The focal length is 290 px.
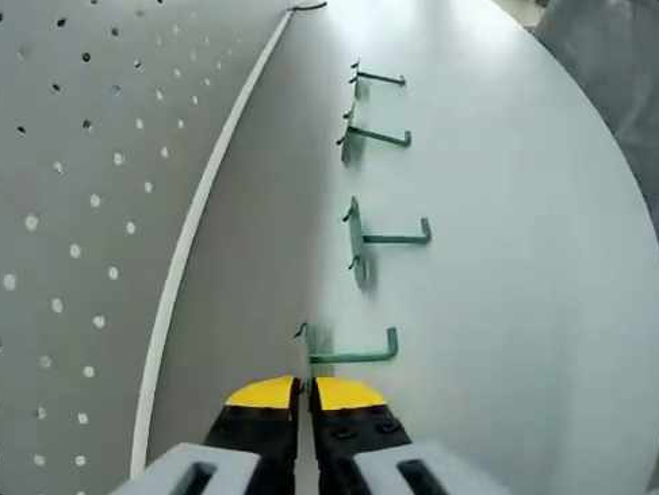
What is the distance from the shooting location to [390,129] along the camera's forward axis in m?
0.18

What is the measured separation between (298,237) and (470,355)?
0.11 meters

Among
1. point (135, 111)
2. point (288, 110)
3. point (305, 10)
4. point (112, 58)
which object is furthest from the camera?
point (305, 10)

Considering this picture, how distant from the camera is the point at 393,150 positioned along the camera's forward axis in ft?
0.57

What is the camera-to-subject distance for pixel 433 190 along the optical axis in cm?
15.5

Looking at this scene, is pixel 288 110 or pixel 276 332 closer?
pixel 276 332

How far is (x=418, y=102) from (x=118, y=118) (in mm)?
199

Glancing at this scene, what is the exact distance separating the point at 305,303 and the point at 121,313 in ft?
0.32

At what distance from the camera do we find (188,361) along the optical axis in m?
0.14

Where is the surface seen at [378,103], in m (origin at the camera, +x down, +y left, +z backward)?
(-0.108, -0.039, -0.196)

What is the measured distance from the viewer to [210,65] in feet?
0.57

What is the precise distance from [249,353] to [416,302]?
8.6 centimetres

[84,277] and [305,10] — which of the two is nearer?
[84,277]

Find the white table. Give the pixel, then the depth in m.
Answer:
(513, 264), 0.127 m

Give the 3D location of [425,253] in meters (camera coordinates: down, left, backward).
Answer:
(0.003, -0.049, -0.140)

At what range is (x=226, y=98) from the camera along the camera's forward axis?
0.667ft

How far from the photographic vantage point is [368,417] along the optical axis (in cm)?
7.4

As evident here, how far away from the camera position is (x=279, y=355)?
0.13 metres
